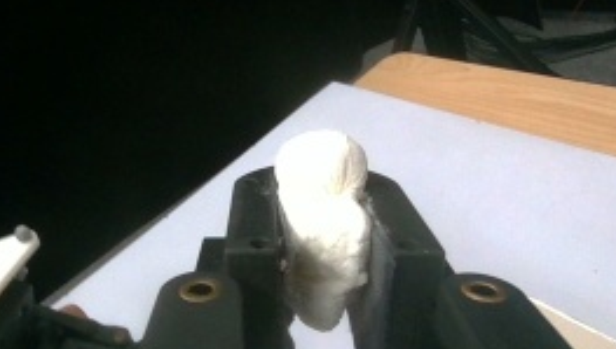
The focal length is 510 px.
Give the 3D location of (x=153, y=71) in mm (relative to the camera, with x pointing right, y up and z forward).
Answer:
(-305, 204, 985)

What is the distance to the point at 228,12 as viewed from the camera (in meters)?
1.042

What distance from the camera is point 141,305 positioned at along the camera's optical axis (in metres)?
0.438

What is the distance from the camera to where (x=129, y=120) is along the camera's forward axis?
987 mm

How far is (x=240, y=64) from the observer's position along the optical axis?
1085 millimetres

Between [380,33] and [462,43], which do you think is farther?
[462,43]

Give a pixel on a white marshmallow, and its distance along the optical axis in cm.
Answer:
(324, 221), 8.4 cm

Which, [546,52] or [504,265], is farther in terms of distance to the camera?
[546,52]

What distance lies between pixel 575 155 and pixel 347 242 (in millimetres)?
360

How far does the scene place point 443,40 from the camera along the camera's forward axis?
144.7cm

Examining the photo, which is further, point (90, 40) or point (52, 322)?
point (90, 40)

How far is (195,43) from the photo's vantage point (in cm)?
101.9

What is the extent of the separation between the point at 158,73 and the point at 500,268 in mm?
818

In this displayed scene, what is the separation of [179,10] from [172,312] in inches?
39.58

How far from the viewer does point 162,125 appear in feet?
3.366

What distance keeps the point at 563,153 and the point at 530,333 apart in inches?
14.59

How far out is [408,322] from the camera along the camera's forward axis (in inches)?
3.07

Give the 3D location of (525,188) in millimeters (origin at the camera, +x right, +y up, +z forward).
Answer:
(157, -10, 383)
